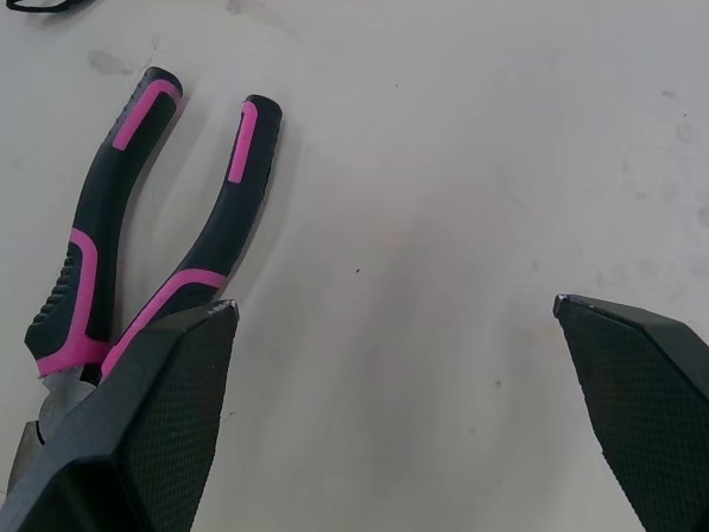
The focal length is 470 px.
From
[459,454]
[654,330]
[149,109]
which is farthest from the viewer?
[149,109]

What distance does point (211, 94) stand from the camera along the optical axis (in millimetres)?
167

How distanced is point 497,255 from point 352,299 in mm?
48

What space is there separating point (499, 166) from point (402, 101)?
4.0cm

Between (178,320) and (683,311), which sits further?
(683,311)

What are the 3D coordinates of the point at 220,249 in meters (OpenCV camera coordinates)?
(-0.041, -0.005, 0.141)

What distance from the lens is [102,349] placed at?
0.452ft

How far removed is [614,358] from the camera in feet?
0.265

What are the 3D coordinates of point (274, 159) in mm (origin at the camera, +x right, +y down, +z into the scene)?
(-27, -36, 159)

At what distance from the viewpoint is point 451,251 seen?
0.484 ft

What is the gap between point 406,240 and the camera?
0.489 feet

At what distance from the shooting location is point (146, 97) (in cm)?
15.4

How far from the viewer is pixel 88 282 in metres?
0.138

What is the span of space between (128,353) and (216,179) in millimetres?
101

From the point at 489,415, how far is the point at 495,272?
0.043 m

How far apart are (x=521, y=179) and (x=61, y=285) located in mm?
149

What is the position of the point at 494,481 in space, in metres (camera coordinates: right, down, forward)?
(0.038, 0.058, 0.124)

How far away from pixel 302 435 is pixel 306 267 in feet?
0.166

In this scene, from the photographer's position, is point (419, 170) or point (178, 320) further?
point (419, 170)

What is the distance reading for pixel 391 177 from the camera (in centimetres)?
15.5

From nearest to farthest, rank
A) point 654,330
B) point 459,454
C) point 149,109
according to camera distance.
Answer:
point 654,330 < point 459,454 < point 149,109

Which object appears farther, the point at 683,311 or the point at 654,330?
the point at 683,311

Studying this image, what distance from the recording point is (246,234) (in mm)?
145
